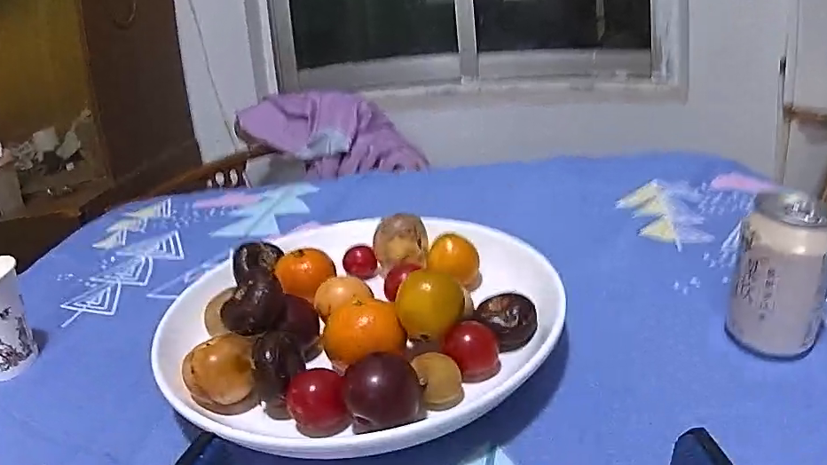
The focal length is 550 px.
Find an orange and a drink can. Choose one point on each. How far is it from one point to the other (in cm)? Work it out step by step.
Orange: at (365, 327), depth ≈ 29.2 cm
Drink can: at (789, 243), depth ≈ 26.7 cm
Offset across the image ≈ 24.1 cm
Depth offset = 29.2 − 26.7 = 2.5 cm
Straight-line distance = √(offset across the image² + depth offset²) = √(24.1² + 2.5²) = 24.2 cm
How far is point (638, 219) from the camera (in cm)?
47.8
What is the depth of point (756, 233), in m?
0.28
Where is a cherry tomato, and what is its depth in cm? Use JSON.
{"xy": [468, 343], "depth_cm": 29.1}
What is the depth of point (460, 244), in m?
0.37
